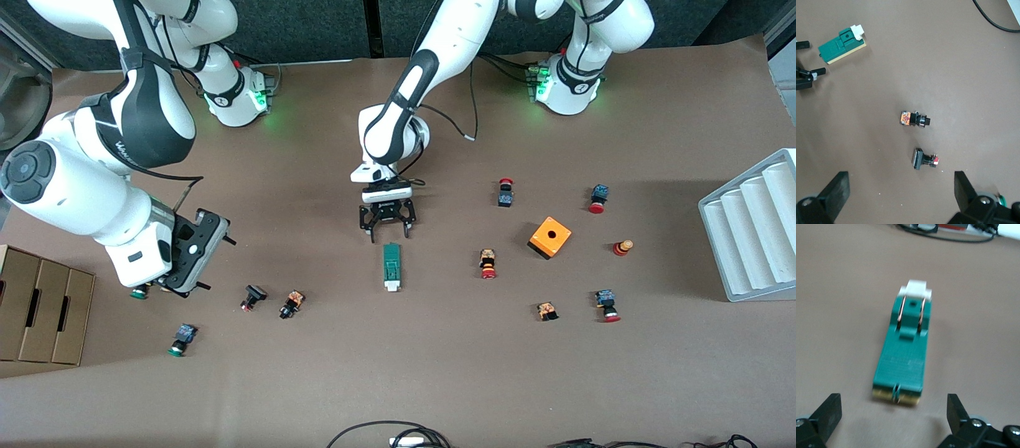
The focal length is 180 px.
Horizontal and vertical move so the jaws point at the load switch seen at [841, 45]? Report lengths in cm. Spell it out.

Seventeen centimetres left / twenty centimetres up.

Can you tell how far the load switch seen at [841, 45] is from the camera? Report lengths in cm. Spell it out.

Forty-seven centimetres.

